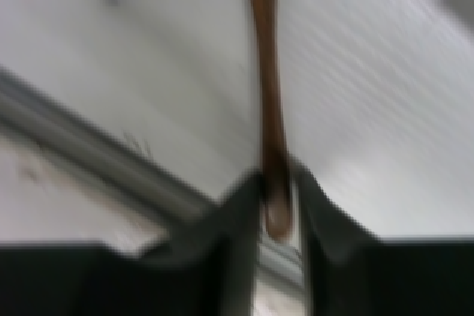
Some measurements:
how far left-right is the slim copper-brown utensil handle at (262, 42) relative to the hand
5 millimeters left
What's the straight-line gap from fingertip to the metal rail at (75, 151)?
around 82 millimeters
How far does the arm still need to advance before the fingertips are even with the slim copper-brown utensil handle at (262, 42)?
around 22 millimeters
